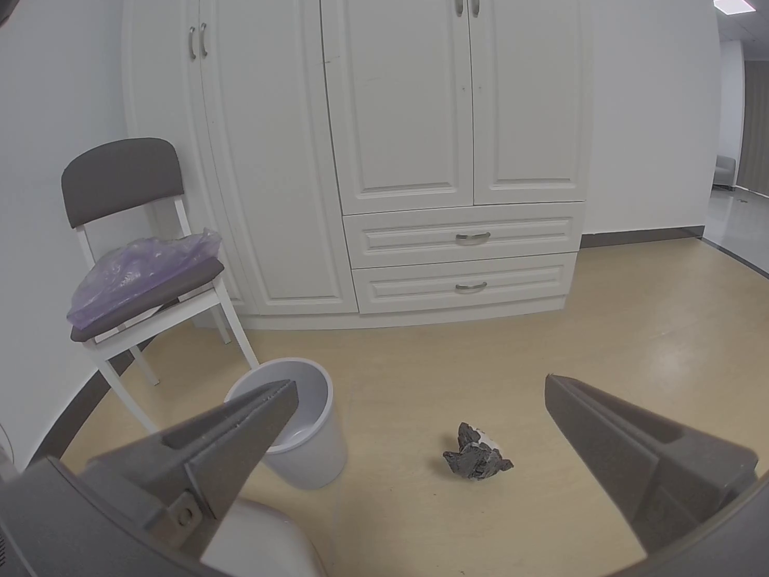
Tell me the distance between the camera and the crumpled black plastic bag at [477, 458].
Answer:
41.1 centimeters.
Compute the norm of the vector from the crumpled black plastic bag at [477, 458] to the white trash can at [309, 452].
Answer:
30.1 centimeters.
